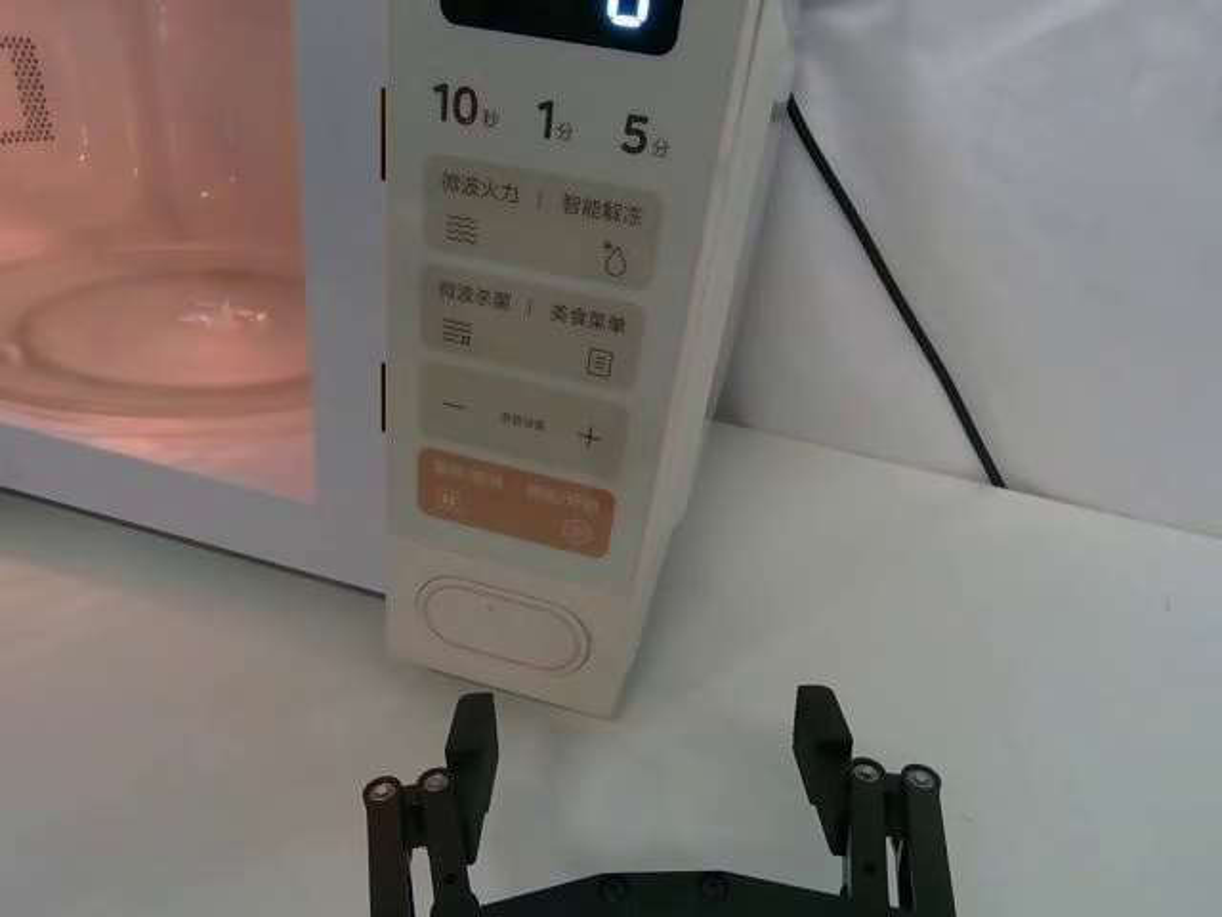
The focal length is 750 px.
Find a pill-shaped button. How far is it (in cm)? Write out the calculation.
Position in the image: (497, 631)
Edge pixels: (418, 603), (588, 648)
Size in pixels = √((588 − 418)² + (648 − 603)²) = 176 px
True size ≈ 5.7 cm
Depth = focal length × true size / size in pixels = 750 × 5.7 / 176 = 24.3 cm
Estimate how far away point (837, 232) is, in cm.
44.5
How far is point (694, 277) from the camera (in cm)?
17.8
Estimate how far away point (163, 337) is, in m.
0.39
